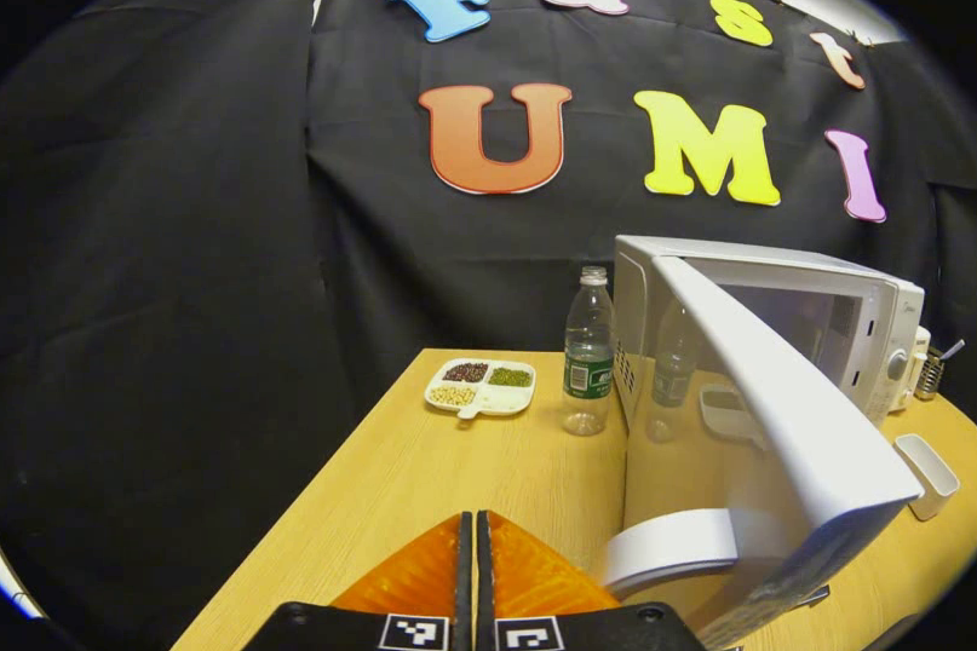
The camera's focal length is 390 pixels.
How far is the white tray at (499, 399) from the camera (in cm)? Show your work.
Physical size ≈ 15.4 cm
Opposite edges: (426, 388), (535, 388)
Size in pixels = 535 − 426 = 109 px
Distance from the camera = focal length × physical size ÷ size in pixels = 390 × 15.4 ÷ 109 = 55.1 cm
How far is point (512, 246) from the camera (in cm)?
69.8
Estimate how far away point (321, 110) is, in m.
0.60
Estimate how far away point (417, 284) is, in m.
0.73
